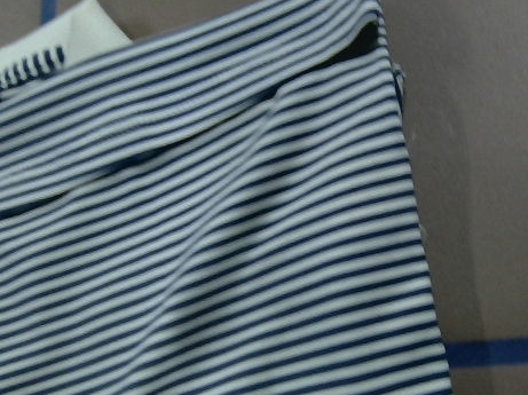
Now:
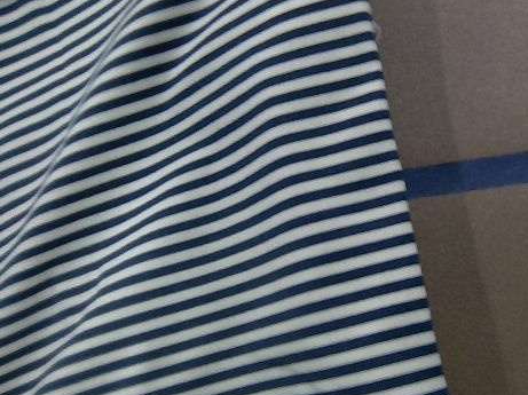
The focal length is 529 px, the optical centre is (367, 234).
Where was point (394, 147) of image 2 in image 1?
[438, 332]
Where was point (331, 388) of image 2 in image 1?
out of view
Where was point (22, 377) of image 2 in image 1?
out of view
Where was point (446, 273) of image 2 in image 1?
out of view
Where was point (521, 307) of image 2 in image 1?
out of view
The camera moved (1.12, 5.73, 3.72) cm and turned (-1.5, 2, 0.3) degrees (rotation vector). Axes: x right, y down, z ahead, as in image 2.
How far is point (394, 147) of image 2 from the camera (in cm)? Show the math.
In image 1: (438, 332)
Lens distortion: small
Without the rotation = (438, 332) rotated by (1.5, -2, -0.3) degrees = (419, 317)
Shift in y = 317 - 147 = 170 px
Pixels from centre = 317 - 234 = 83 px
Depth = (focal length * move down - pixels from centre * move ahead) / shift = (529 * 5.73 - 83 * 3.72) / 170 = (3031.17 - 308.76) / 170 = 2722.41 / 170 = 16.0 cm
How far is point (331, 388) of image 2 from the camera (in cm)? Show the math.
In image 1: out of view, so can't triangulate
Depth by eye: about 15.7 cm
